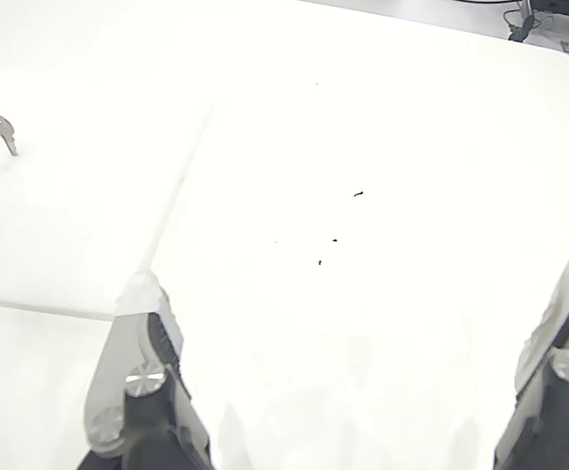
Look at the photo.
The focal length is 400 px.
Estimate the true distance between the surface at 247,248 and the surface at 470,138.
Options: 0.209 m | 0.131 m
0.209 m
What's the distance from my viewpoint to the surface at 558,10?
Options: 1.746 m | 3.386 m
1.746 m
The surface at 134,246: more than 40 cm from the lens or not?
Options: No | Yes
No
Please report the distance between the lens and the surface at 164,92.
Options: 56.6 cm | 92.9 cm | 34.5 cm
34.5 cm
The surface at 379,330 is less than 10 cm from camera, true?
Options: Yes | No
No
